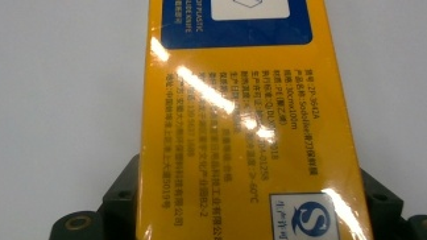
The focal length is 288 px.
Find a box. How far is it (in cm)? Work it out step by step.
Position in the image: (245, 152)
Endpoints: (141, 151), (355, 151)
Apparent span = 355 − 141 = 214 px
Physical span ≈ 5.4 cm
Distance from the camera = focal length × physical span / apparent span = 288 × 5.4 / 214 = 7.3 cm
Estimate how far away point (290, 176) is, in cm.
7.1
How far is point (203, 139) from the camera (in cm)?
7.4
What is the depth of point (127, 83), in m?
0.143
